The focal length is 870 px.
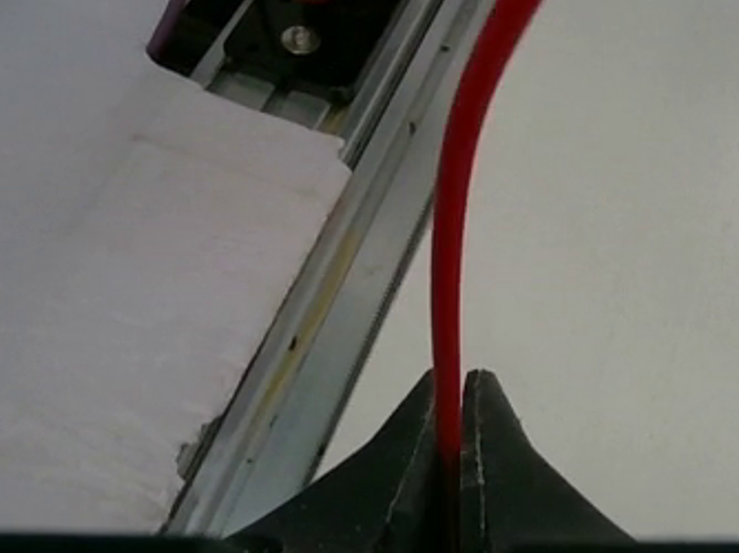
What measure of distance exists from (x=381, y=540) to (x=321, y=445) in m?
0.267

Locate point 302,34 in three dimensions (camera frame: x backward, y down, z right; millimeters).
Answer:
(-458, -124, -33)

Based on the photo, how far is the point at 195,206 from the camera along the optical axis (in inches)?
15.79

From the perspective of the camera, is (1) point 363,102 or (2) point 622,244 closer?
(2) point 622,244

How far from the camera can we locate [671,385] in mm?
354

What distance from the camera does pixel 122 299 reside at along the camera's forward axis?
0.375m

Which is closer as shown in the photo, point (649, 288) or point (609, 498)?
point (609, 498)

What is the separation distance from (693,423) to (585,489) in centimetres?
5.7

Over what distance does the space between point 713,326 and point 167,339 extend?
23.4cm

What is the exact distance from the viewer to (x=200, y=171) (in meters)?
0.412

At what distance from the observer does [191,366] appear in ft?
1.173

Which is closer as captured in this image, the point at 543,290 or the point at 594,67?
the point at 543,290

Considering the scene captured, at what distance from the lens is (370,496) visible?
91 millimetres

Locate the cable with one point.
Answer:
(465,175)

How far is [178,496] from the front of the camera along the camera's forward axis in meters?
0.330

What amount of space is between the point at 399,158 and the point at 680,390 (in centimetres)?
17.3

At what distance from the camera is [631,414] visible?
347 mm

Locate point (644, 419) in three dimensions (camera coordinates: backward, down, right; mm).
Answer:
(-346, 59, 114)
